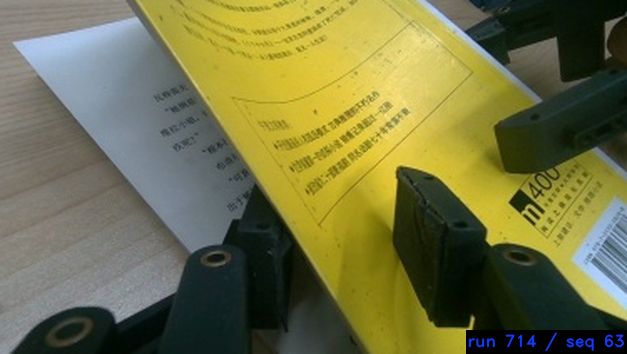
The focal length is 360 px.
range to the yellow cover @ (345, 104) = 12.5 centimetres
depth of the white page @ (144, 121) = 13.0 centimetres
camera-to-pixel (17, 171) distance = 10.8 centimetres
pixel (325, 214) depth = 9.2 centimetres
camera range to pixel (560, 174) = 15.3 centimetres
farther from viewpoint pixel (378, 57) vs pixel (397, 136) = pixel (378, 57)
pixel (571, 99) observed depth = 13.1 centimetres
